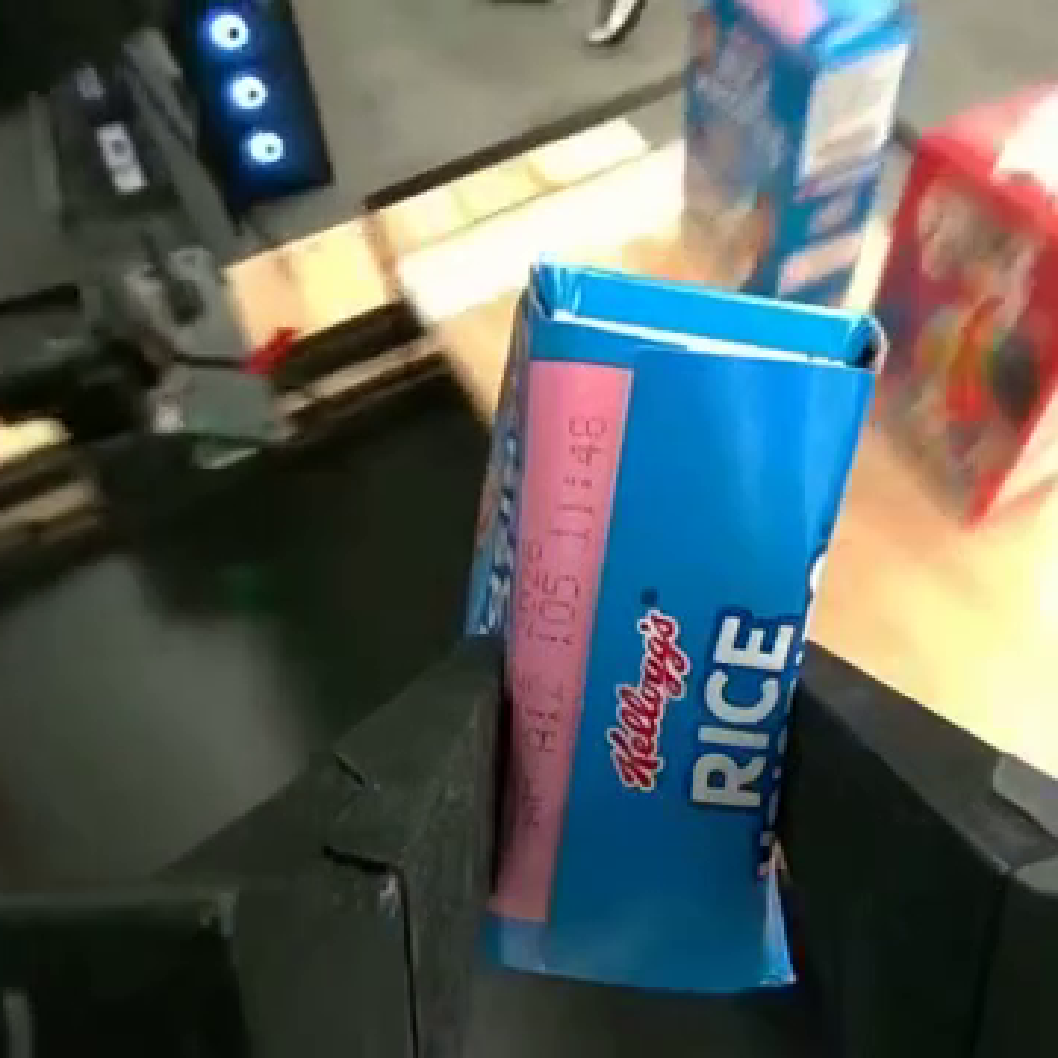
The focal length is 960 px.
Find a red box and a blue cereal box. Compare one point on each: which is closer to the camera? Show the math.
Red box: at (1056, 219), depth ≈ 24.7 cm
Blue cereal box: at (682, 390), depth ≈ 8.7 cm
Compare the depths: 8.7 < 24.7
Closer to the camera: blue cereal box
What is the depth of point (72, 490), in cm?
53.7
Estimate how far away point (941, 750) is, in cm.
7.6
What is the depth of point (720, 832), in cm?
9.5
